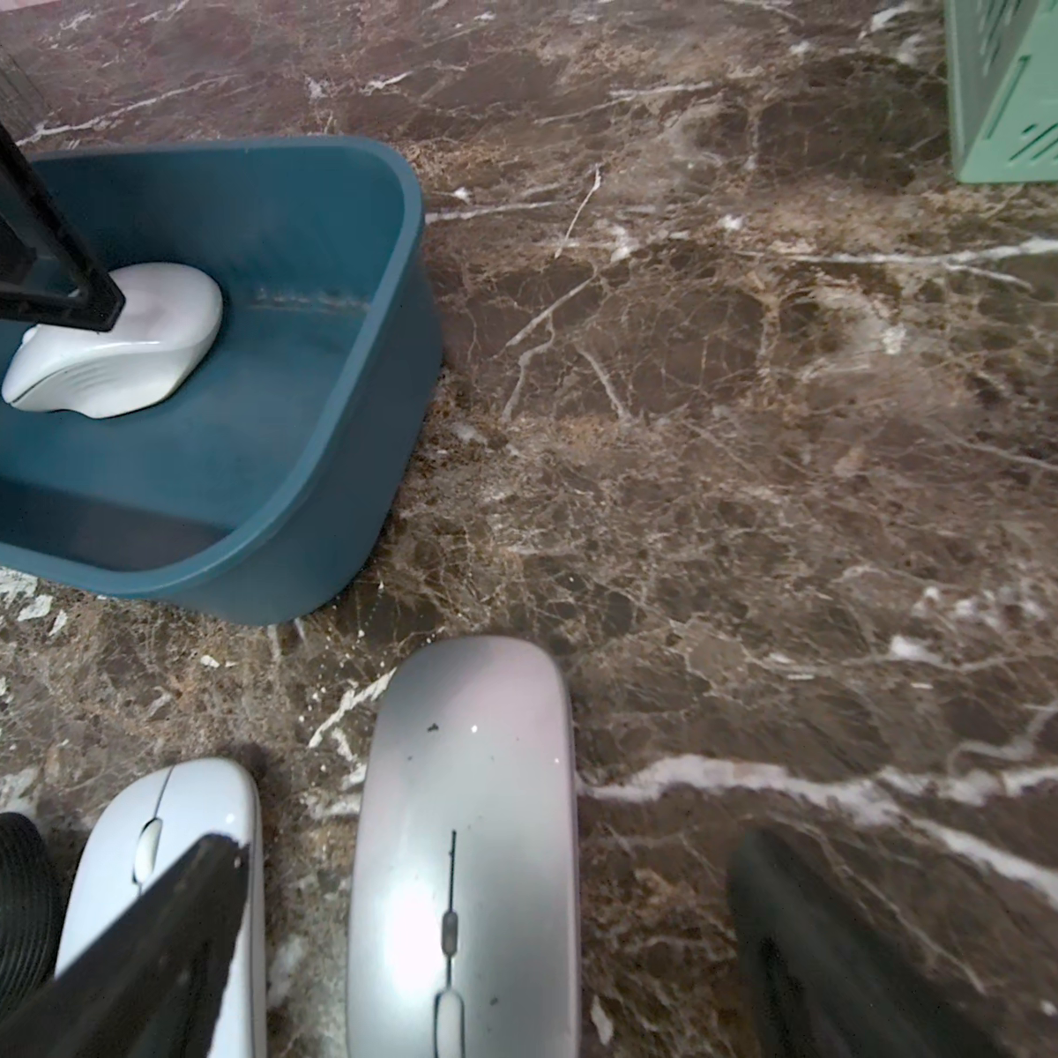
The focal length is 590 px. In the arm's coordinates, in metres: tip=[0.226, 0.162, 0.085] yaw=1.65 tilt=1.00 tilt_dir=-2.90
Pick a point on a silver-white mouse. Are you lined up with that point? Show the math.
Silver-white mouse: pixel (463, 897)
Where the gripper would land if it went straight down: (537, 876)
Error right in the image: about -0.017 m
Error up in the image: about -0.005 m
Image right, in the arm's axes = (cos(yaw), sin(yaw)) = (cos(1.65), sin(1.65)) = (-0.079, 0.997)
Image up, in the arm's axes = (-sin(yaw), cos(yaw)) = (-0.997, -0.079)
Move = error right * image right + error up * image up = -0.017 * (-0.079, 0.997) + (-0.005) * (-0.997, -0.079) = (0.006, -0.017) m
Goal = tip + move = (0.226, 0.162) + (0.006, -0.017) = (0.232, 0.145) m
Length of the move = sqrt(0.006^2 + (-0.017)^2) = 0.018 m
Lined up (within 0.02 m)? 0.018 < 0.02, so yes
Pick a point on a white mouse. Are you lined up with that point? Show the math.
White mouse: pixel (87, 372)
Where the gripper would land if it went straight down: (537, 876)
Error right in the image: about -0.188 m
Error up in the image: about 0.180 m
Image right, in the arm's axes = (cos(yaw), sin(yaw)) = (cos(1.65), sin(1.65)) = (-0.079, 0.997)
Image up, in the arm's axes = (-sin(yaw), cos(yaw)) = (-0.997, -0.079)
Move = error right * image right + error up * image up = -0.188 * (-0.079, 0.997) + 0.180 * (-0.997, -0.079) = (-0.165, -0.202) m
Goal = tip + move = (0.226, 0.162) + (-0.165, -0.202) = (0.061, -0.040) m
Length of the move = sqrt((-0.165)^2 + (-0.202)^2) = 0.261 m
Lined up (within 0.02 m)? 0.261 >= 0.02, so no
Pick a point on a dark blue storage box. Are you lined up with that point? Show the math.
Dark blue storage box: pixel (216, 501)
Where the gripper would land if it went straight down: (537, 876)
Error right in the image: about -0.127 m
Error up in the image: about 0.124 m
Image right, in the arm's axes = (cos(yaw), sin(yaw)) = (cos(1.65), sin(1.65)) = (-0.079, 0.997)
Image up, in the arm's axes = (-sin(yaw), cos(yaw)) = (-0.997, -0.079)
Move = error right * image right + error up * image up = -0.127 * (-0.079, 0.997) + 0.124 * (-0.997, -0.079) = (-0.114, -0.136) m
Goal = tip + move = (0.226, 0.162) + (-0.114, -0.136) = (0.112, 0.026) m
Length of the move = sqrt((-0.114)^2 + (-0.136)^2) = 0.177 m
Lined up (within 0.02 m)? 0.177 >= 0.02, so no
